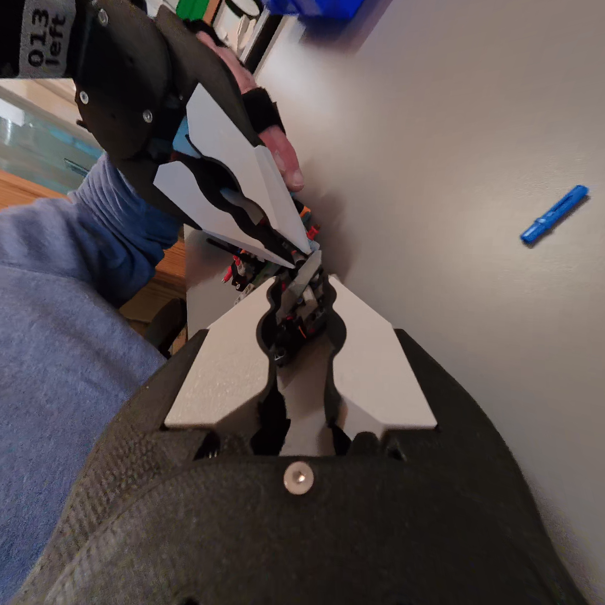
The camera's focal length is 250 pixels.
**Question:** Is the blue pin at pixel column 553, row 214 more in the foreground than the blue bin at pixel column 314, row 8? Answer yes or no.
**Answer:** Yes.

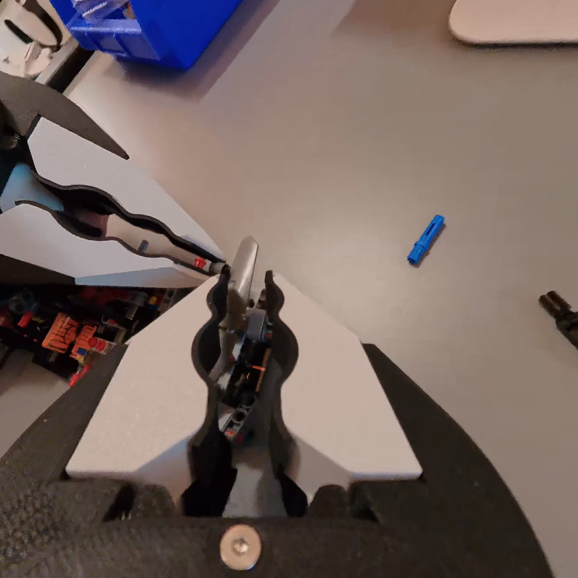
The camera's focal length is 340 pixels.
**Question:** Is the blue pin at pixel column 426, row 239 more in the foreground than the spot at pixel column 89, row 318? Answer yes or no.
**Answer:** Yes.

